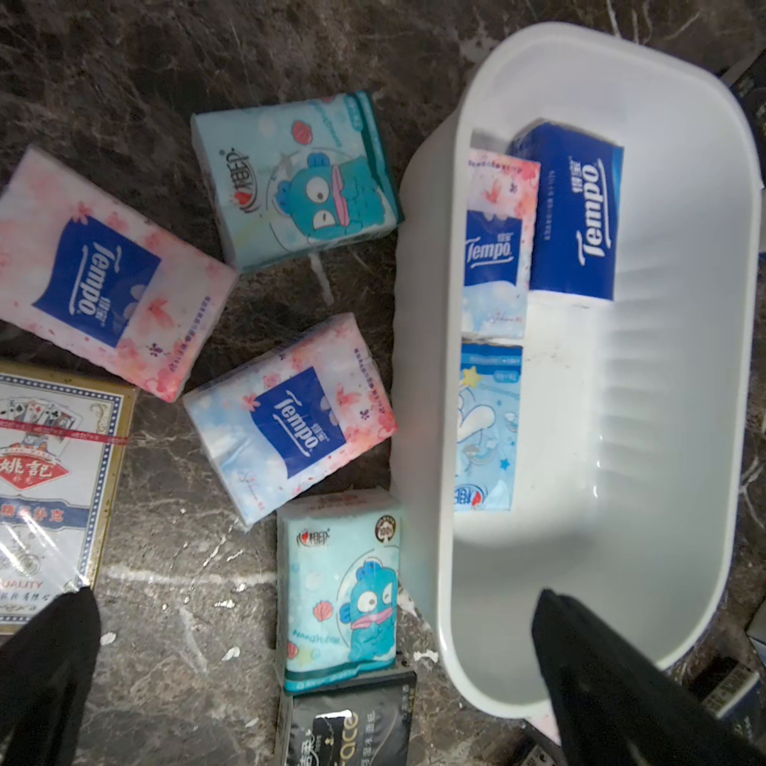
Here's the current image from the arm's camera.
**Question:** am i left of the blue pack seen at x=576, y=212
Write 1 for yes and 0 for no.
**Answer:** 1

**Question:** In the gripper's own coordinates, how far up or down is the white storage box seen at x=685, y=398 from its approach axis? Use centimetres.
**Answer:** Go 2.2 centimetres down.

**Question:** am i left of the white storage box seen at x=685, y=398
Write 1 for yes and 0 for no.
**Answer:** 1

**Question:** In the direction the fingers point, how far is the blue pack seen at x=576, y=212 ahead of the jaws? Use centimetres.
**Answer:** Around 14.5 centimetres to go.

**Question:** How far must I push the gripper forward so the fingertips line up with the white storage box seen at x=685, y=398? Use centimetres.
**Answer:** Roughly 12.7 centimetres.

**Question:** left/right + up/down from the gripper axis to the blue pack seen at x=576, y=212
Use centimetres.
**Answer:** Move the gripper 11.6 centimetres right and 6.0 centimetres up.

